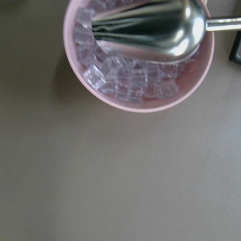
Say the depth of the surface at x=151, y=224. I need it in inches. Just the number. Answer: 15.7
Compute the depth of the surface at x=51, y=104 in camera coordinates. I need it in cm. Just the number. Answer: 37.9
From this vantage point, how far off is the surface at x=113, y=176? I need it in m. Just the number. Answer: 0.392
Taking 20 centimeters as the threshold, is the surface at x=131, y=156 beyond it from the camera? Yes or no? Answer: Yes
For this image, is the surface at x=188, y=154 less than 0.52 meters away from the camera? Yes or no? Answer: Yes
